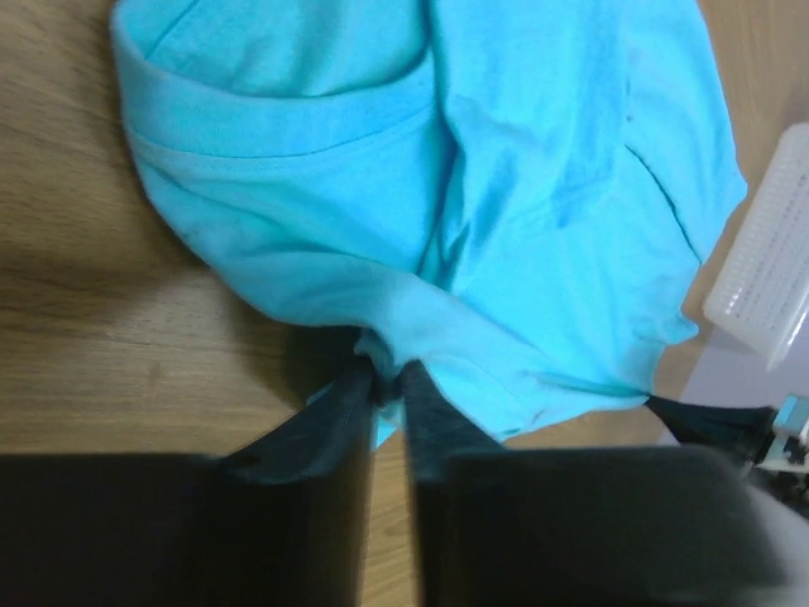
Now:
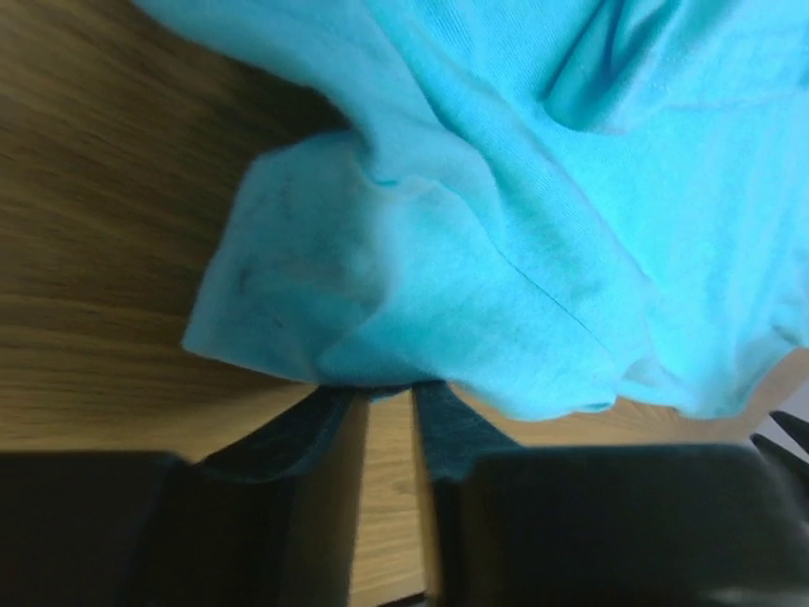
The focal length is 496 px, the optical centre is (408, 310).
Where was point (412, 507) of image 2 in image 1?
[403, 544]
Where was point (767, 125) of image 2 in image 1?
[559, 241]
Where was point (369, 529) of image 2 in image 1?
[372, 570]
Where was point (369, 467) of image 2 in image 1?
[365, 520]
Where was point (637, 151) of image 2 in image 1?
[480, 285]
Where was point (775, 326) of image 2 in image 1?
[639, 337]
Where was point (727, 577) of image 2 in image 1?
on the gripper
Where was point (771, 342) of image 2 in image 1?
[641, 349]
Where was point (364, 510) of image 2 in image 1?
[367, 553]
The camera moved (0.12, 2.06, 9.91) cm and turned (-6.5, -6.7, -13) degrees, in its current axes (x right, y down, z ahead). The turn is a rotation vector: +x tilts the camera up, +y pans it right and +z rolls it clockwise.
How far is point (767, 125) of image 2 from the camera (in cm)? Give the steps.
In image 1: (559, 241)
Lens distortion: small
With the camera's turn undone = (559, 241) rotated by (6.5, 6.7, 13) degrees = (648, 224)
Disparity in x = 648 - 767 = -119 px
Pixels from centre = 648 - 408 = 240 px
Depth = (focal length × move right - pixels from centre × move ahead) / disparity = (496 × 0.12 - 240 × 9.91) / (-119) = (59.52 - 2378.4) / (-119) = -2318.88 / (-119) = 19.5 cm
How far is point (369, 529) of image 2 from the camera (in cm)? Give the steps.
In image 1: (372, 570)
Lens distortion: small
With the camera's turn undone = (372, 570) rotated by (6.5, 6.7, 13) degrees = (382, 493)
Disparity in y = 493 - 529 = -36 px
Pixels from centre = 493 - 310 = 183 px
Depth = (focal length × move down - pixels from centre × move ahead) / disparity = (496 × 2.06 - 183 × 9.91) / (-36) = (1021.76 - 1813.53) / (-36) = -791.77 / (-36) = 22.0 cm
